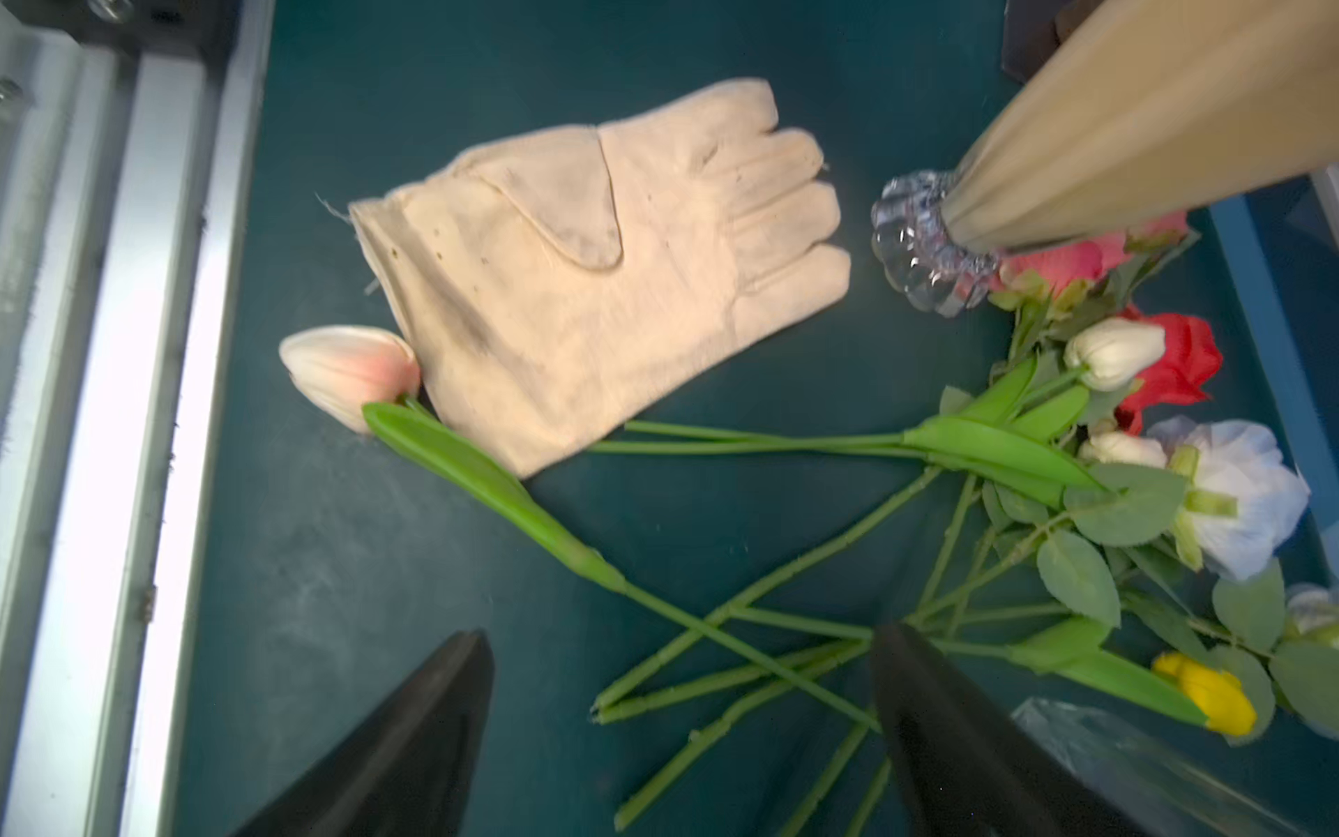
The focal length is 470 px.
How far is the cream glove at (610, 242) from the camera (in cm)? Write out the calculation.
Physical span ≈ 14.4 cm
Edge pixels: (556, 128), (677, 385)
Span in pixels = sqrt((677 - 556)^2 + (385 - 128)^2) = 284 px
Distance from the camera = focal length * physical span / span in pixels = 470 * 14.4 / 284 = 23.8 cm
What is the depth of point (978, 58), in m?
0.39
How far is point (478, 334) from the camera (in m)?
0.22
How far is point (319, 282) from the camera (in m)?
0.21
